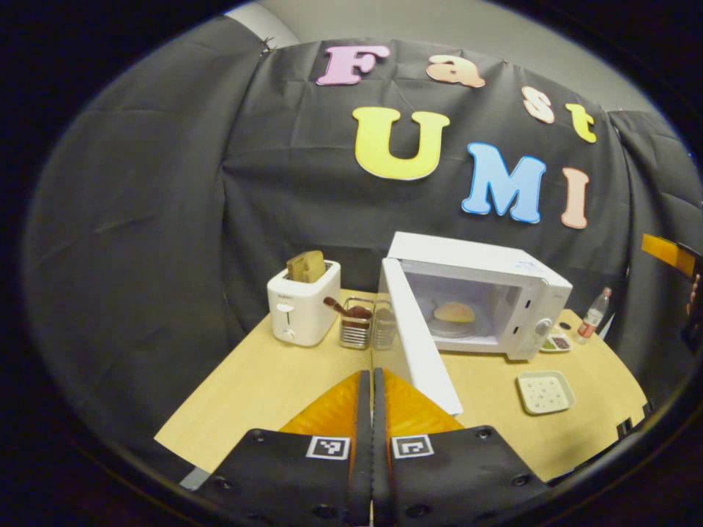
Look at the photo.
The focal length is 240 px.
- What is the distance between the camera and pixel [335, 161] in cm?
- 74.7 centimeters
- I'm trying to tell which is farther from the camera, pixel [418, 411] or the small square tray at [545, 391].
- the small square tray at [545, 391]
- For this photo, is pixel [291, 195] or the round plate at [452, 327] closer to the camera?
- the round plate at [452, 327]
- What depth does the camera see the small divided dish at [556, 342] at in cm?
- 48.1 centimeters
